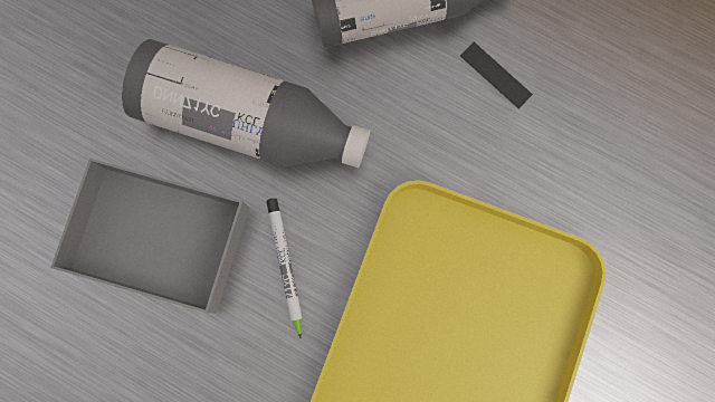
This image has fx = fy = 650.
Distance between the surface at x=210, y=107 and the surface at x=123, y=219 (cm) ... 12 cm
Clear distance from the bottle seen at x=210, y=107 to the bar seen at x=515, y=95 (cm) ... 11 cm
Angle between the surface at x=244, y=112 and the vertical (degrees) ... 75 deg
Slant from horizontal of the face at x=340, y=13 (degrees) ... 35 deg
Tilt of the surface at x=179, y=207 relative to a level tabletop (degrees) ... 0 deg
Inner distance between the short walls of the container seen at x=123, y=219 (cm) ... 12 cm
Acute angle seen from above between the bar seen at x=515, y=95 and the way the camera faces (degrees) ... 46 deg
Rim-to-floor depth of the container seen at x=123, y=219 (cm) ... 3 cm
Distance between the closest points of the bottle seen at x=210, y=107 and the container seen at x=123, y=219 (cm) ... 3 cm
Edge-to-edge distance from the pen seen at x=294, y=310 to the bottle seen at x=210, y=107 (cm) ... 3 cm
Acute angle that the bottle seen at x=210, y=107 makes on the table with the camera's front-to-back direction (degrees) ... 73 deg
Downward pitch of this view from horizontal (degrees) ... 81 deg
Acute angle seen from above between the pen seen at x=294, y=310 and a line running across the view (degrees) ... 77 deg
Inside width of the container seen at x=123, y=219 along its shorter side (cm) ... 8 cm
